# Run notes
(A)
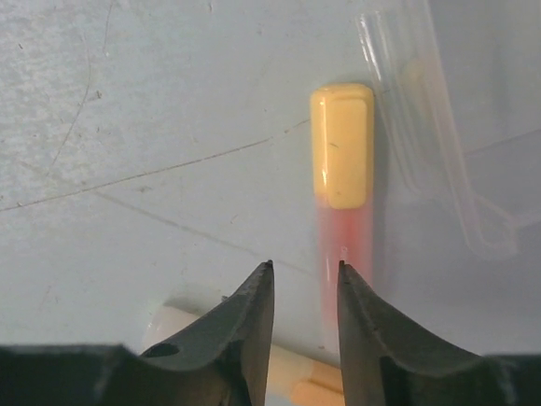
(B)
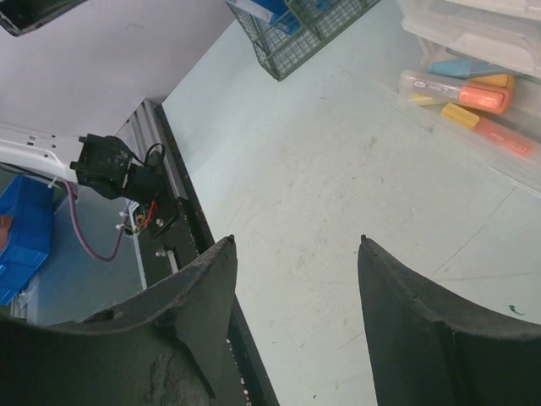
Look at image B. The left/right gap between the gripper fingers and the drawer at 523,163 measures 20.3 cm right.
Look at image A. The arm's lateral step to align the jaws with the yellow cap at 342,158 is 1.4 cm right.
